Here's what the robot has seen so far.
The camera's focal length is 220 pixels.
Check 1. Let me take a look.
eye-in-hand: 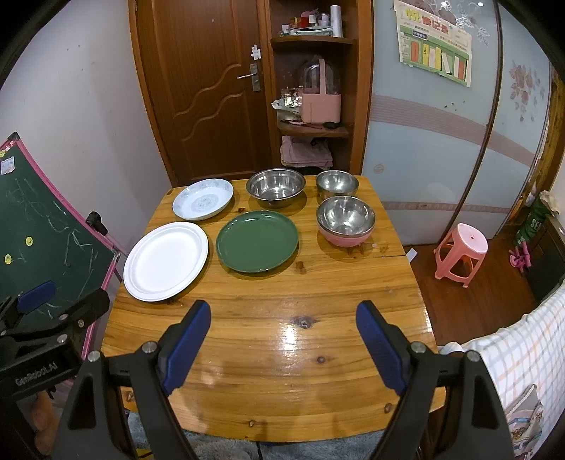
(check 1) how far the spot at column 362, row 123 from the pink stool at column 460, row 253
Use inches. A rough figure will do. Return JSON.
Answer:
{"value_in": 35}
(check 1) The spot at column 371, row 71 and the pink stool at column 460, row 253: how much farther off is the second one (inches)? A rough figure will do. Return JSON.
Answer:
{"value_in": 15}
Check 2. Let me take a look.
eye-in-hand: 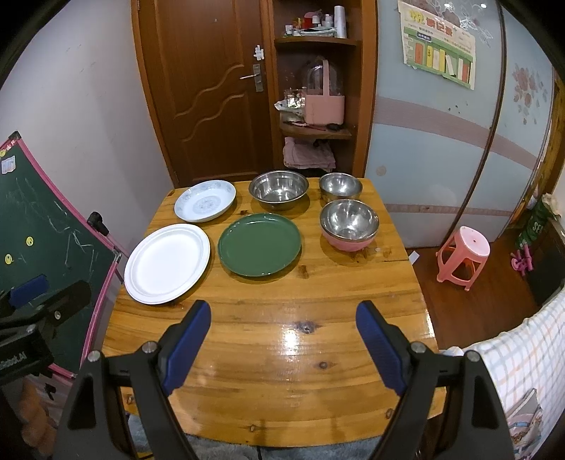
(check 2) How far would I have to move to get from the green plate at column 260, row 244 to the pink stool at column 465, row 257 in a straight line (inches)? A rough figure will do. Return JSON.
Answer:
{"value_in": 46}
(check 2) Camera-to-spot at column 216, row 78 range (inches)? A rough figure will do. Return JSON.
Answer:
{"value_in": 40}
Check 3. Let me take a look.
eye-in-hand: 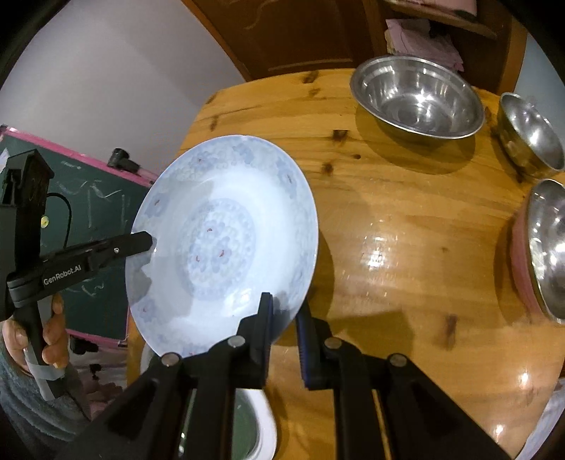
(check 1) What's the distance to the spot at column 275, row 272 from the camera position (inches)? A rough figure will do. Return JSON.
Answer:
{"value_in": 17}
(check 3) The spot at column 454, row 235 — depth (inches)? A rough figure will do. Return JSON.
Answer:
{"value_in": 6}
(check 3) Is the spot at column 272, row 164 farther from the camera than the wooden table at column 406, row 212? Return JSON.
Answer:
{"value": false}
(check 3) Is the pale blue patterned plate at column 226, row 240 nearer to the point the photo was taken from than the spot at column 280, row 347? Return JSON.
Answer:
{"value": true}
